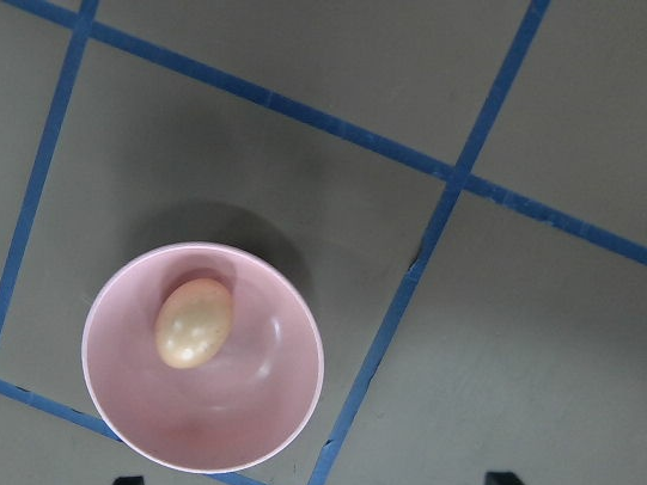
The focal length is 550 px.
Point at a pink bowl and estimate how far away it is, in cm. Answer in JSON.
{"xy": [223, 415], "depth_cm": 34.8}
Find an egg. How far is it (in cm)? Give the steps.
Location: (194, 323)
Edges: (193, 280), (193, 367)
Size in pixels = 367 - 280 = 87 px
Real size ≈ 5.1 cm
Depth = focal length * real size / size in pixels = 550 * 5.1 / 87 = 32.2 cm
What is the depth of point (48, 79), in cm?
32.9
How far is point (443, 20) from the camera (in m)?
0.309
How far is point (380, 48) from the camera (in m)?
0.314
